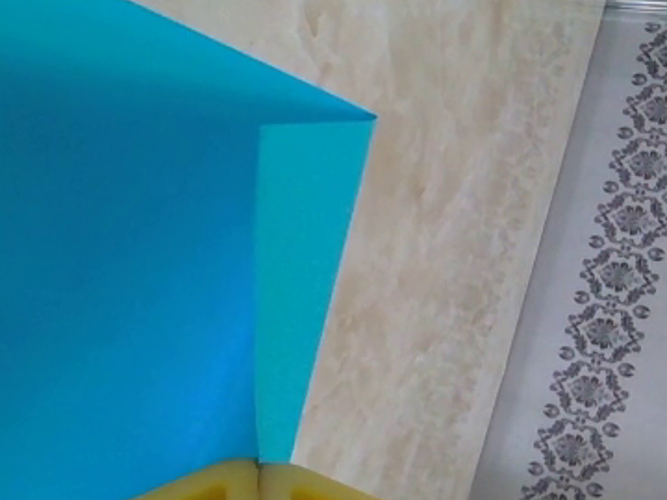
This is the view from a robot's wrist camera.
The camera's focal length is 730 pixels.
**Question:** Range to the surface at (39,152) (inches)? No need to be exact. Number only.
**Answer:** 4

**Question:** How far from the camera would you say the surface at (438,497) is (inches)? No need to be exact. Number only.
**Answer:** 23

**Question:** which one closer to camera, the surface at (575,273) or the surface at (169,402)?
**Answer:** surface at (169,402)

**Question:** How far apart are the surface at (338,67) and the surface at (180,91) in real space, point to point (inches)? No need to be exact. Number only.
**Answer:** 7

**Question:** What distance is the surface at (173,487) from the camera at (inches)? No need to be exact. Number only.
**Answer:** 3

**Question:** Would you say the surface at (338,67) sits under 20 in away from the camera?
**Answer:** yep

